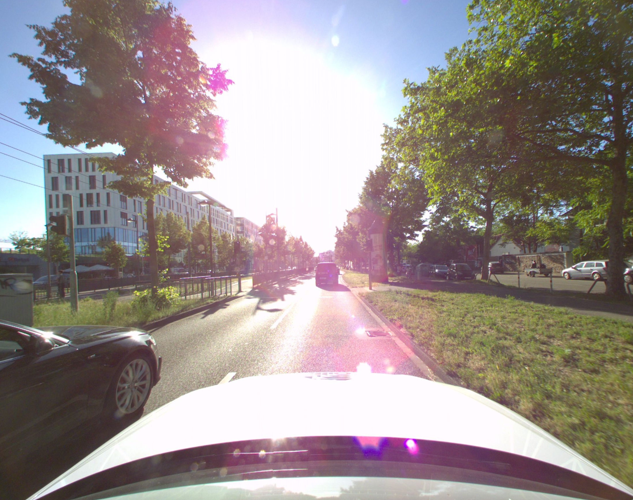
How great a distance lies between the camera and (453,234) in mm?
51465

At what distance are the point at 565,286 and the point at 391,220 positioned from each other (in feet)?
45.6

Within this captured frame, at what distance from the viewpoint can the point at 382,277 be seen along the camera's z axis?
22764 millimetres

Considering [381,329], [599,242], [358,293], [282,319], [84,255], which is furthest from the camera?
[84,255]

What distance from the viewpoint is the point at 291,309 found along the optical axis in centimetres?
1025

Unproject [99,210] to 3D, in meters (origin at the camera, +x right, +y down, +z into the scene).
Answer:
(-42.80, -7.52, 57.33)

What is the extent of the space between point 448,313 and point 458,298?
365 centimetres

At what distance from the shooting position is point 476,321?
20.2 feet

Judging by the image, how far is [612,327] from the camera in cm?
495

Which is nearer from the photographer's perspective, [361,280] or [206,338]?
[206,338]

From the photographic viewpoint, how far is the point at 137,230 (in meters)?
64.0

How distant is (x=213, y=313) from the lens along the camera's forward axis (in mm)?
9657

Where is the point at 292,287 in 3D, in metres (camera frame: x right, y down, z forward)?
(-1.88, 2.89, 21.98)

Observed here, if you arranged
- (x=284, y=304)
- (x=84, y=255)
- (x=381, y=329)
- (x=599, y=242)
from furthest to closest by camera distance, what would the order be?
(x=84, y=255), (x=599, y=242), (x=284, y=304), (x=381, y=329)

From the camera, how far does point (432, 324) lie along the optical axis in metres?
5.99

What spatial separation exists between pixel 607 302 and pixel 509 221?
27.6 metres

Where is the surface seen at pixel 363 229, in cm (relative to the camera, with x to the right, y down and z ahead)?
(478, -206, 2839)

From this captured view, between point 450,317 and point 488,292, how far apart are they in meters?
7.17

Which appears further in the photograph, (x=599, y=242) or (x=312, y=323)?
(x=599, y=242)

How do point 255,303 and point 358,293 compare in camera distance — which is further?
point 358,293

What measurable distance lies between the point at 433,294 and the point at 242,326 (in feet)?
27.5

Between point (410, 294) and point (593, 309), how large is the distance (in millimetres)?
6140

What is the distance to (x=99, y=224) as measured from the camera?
57210 millimetres
